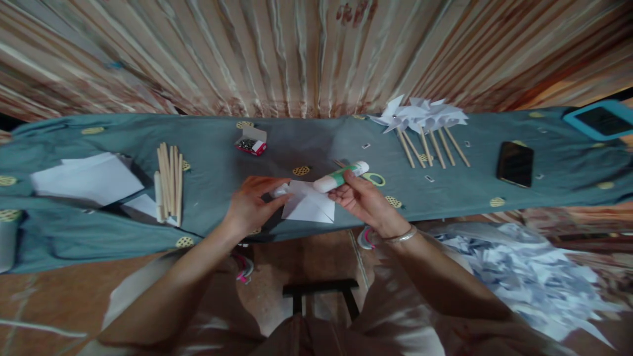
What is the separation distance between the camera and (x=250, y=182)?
0.237 meters

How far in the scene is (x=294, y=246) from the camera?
2.249ft

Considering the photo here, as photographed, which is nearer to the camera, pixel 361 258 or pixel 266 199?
pixel 266 199

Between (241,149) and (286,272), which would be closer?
(241,149)

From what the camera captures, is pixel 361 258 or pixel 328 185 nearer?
pixel 328 185

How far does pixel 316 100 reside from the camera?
626 mm

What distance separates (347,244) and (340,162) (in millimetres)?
553

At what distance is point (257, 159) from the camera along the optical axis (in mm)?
343

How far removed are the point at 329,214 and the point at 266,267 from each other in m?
0.555

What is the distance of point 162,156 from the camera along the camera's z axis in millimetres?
326

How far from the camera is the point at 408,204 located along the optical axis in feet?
1.100

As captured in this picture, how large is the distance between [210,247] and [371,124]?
0.467 metres

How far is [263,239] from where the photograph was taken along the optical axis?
0.341 meters

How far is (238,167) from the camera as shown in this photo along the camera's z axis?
1.096ft

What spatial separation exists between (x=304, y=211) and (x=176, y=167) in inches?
11.23

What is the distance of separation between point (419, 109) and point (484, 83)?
0.753 m

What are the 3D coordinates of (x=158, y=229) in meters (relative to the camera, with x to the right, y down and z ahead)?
(-0.261, 0.107, 0.271)

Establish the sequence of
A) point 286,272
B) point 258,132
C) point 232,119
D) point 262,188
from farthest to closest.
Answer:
point 286,272
point 232,119
point 258,132
point 262,188

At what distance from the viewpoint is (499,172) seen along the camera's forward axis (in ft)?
1.289

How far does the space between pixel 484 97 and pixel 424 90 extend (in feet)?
1.394

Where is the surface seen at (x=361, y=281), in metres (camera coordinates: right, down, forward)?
(0.205, 0.535, 0.644)

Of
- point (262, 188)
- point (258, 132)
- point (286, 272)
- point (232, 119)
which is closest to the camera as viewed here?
point (262, 188)

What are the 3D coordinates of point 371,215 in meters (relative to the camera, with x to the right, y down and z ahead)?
(0.093, 0.068, 0.243)
